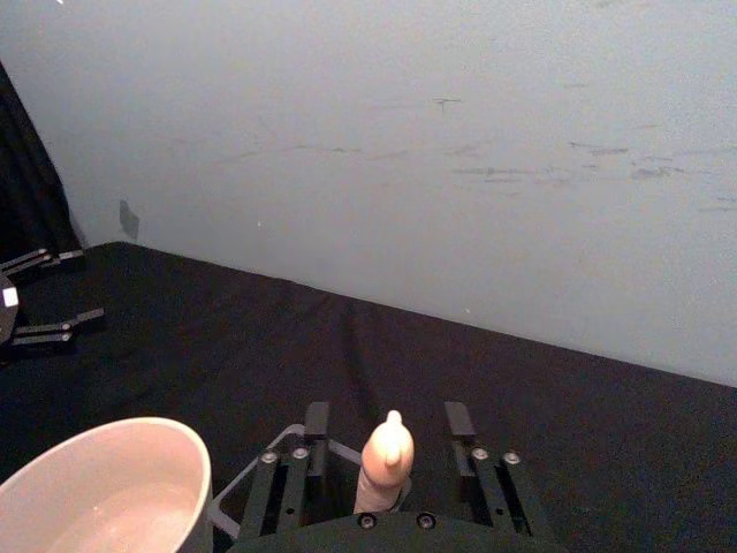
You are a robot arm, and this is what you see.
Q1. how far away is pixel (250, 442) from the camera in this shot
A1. 35.6 cm

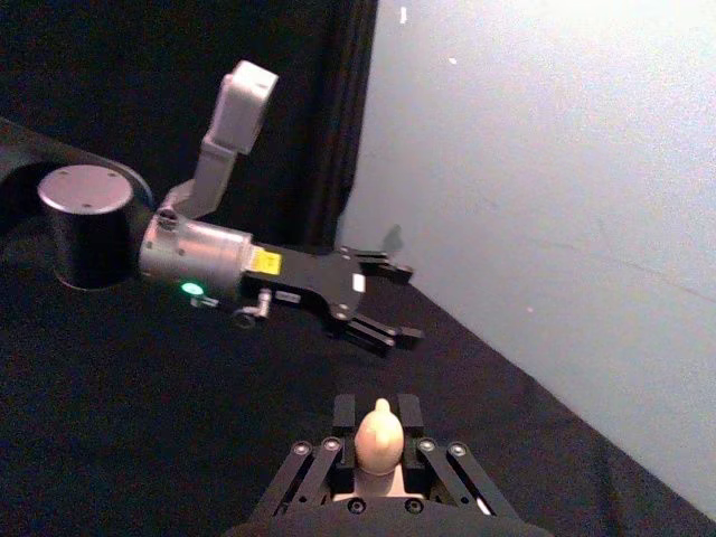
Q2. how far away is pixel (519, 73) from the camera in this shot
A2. 57.9 cm

